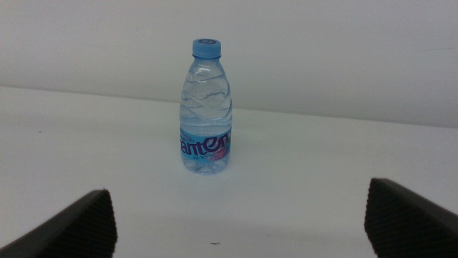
Operator: Along the gripper's forward direction, how far do the fingertips have left to the bottle @ column 205, row 107? Use mm. A rough figure will do.
Robot: 244
Operator: How big is the sideways gap from the hand to the bottle @ column 205, row 107, and which way? Use mm. A rough figure will do. Count right as positive.
Robot: -32
